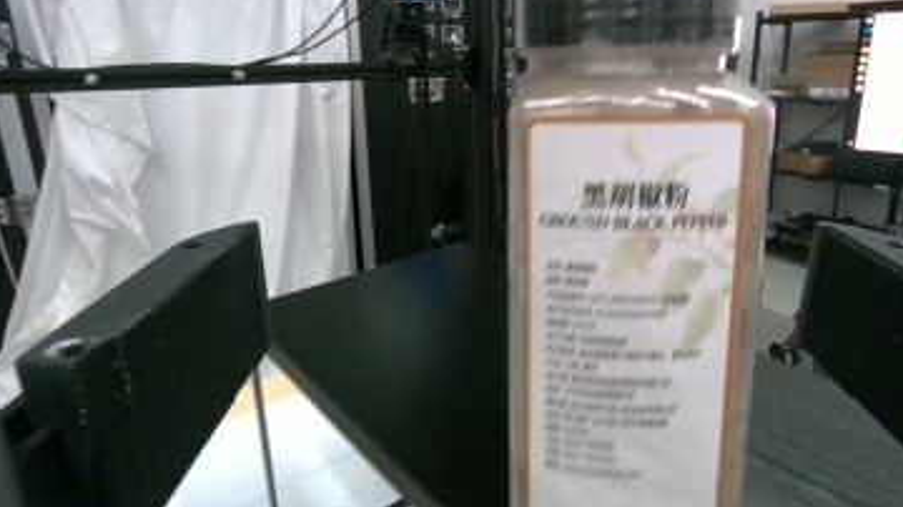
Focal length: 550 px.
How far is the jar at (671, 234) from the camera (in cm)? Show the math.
Real size ≈ 6.8 cm
Edges: (510, 234), (763, 234)
Size in the image = 763 − 510 = 253 px
Depth = focal length × real size ÷ size in the image = 550 × 6.8 ÷ 253 = 14.8 cm
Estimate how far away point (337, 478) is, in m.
0.51
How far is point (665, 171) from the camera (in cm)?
13.7
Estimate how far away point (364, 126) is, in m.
2.01
